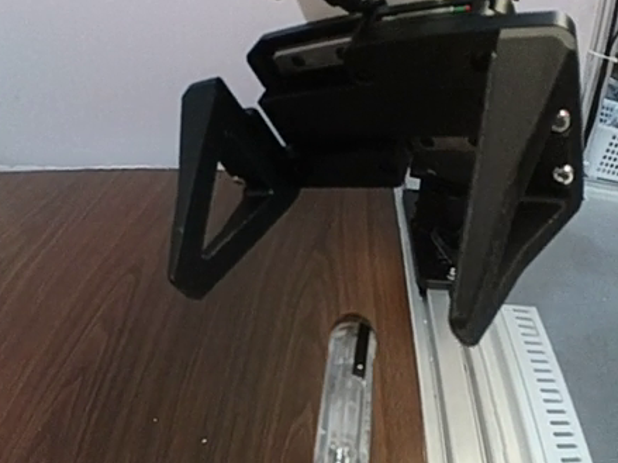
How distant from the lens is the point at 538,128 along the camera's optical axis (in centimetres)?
10.1

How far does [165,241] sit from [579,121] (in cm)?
46.7

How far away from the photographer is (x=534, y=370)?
1.164 feet

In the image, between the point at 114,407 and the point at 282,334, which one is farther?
the point at 282,334

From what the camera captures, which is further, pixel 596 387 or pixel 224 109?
pixel 596 387

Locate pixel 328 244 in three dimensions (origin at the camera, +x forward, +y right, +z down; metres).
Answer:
(0.514, 0.021, 0.014)

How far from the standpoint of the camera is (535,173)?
0.131m

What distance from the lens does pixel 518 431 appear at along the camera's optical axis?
30.4 centimetres

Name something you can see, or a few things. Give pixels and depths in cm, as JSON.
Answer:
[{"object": "screwdriver", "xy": [337, 417], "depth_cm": 10.6}]

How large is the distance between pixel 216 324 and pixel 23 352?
18.2 centimetres

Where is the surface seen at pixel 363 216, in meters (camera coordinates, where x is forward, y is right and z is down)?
(0.572, 0.066, -0.019)

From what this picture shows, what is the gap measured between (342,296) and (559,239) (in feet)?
0.994

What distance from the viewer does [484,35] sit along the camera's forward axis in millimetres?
118

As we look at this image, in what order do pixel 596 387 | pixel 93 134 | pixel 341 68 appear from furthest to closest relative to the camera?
pixel 93 134 > pixel 596 387 > pixel 341 68

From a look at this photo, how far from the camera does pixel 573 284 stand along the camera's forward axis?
460mm

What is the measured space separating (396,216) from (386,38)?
17.69 inches

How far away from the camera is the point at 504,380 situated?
0.348 m

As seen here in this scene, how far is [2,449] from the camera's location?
276mm
